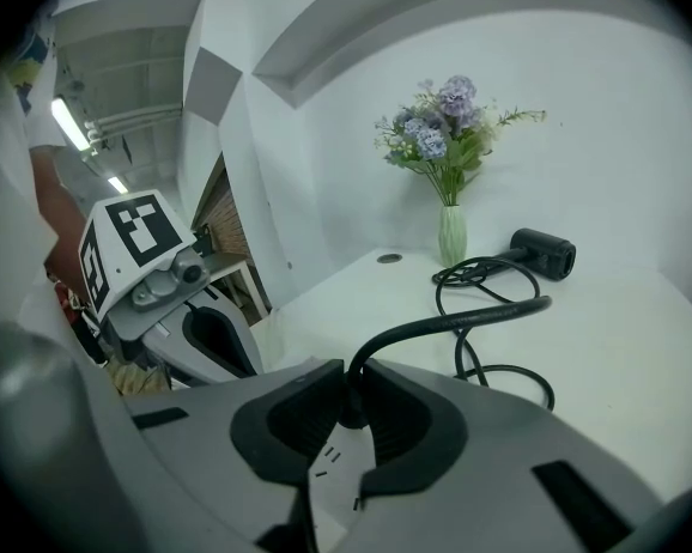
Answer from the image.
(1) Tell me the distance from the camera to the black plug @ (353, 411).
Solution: around 10 cm
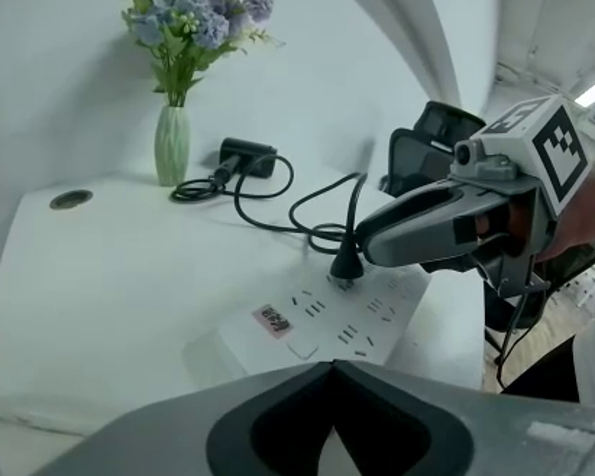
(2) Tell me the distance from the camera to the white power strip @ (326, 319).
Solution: around 15 cm
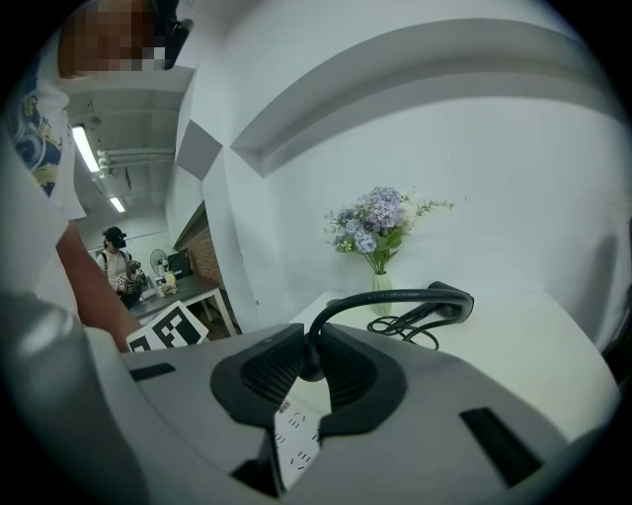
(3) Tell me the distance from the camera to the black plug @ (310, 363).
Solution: around 10 cm
